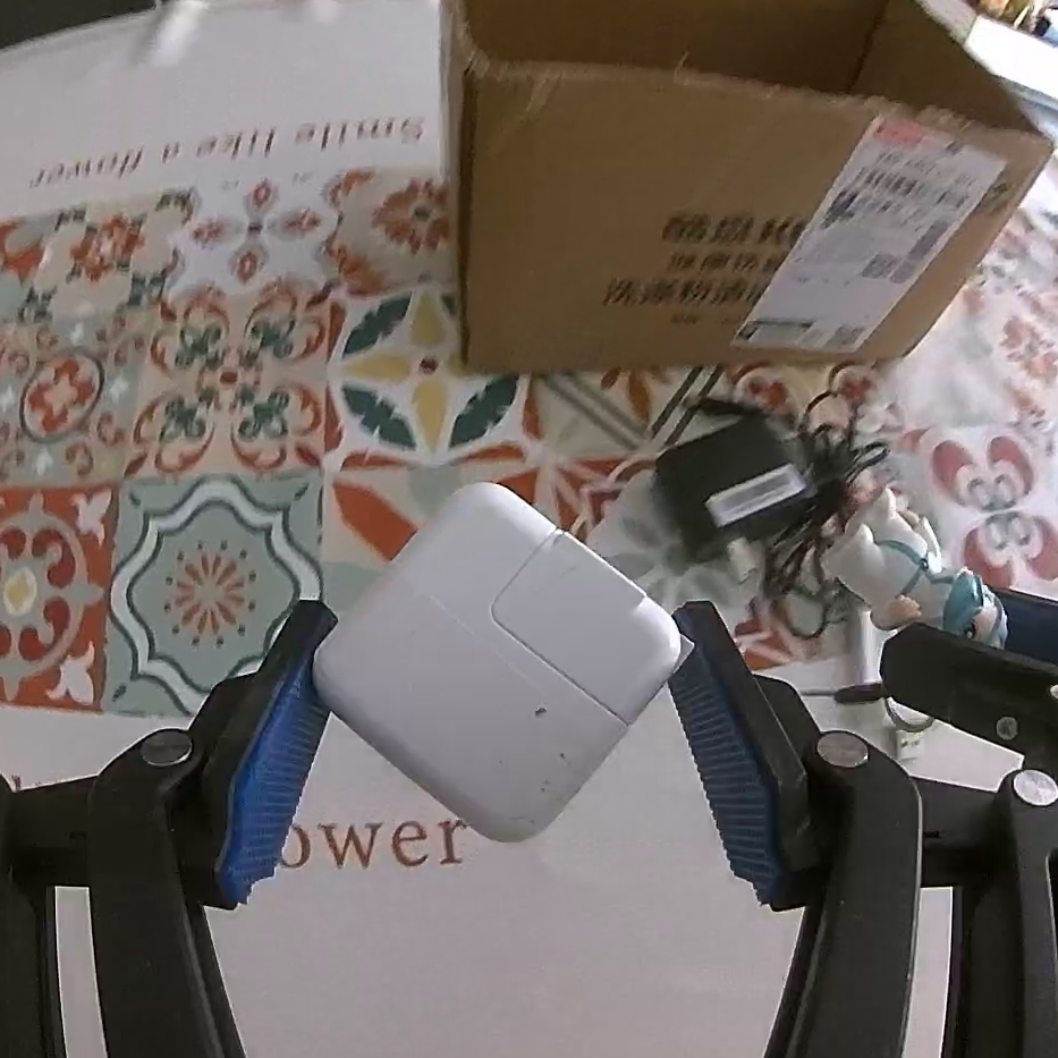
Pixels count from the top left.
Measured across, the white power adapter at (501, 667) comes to 4.3 cm.
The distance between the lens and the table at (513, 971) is 19.0 cm.
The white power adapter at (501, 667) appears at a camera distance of 9.6 cm.
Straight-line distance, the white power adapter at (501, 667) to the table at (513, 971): 17.8 cm.
